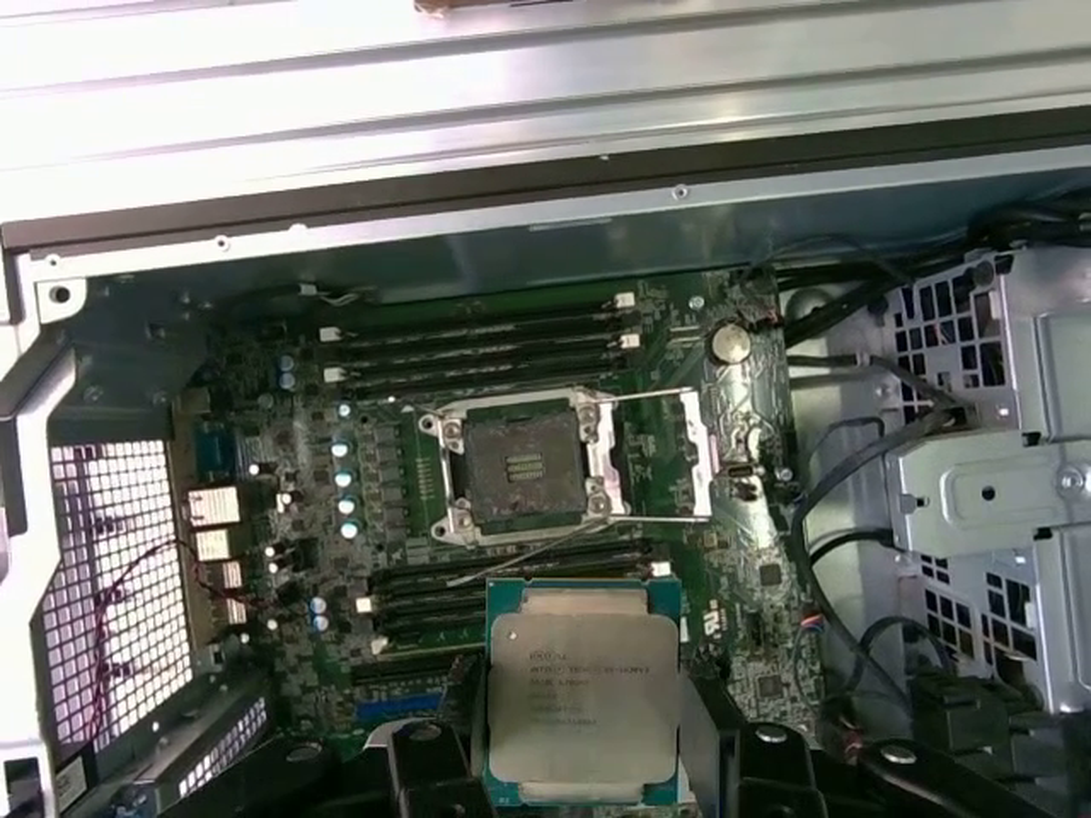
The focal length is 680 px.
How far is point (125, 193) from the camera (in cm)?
36.4
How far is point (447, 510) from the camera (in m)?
0.35
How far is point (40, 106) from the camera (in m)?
0.36
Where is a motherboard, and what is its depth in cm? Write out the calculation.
Pixel: (430, 450)
Edge pixels: (253, 537), (792, 497)
Apparent size = sqrt((792 - 253)**2 + (537 - 497)**2) = 540 px
Actual size ~ 28.0 cm
Distance = focal length * actual size / apparent size = 680 * 28.0 / 540 = 35.3 cm
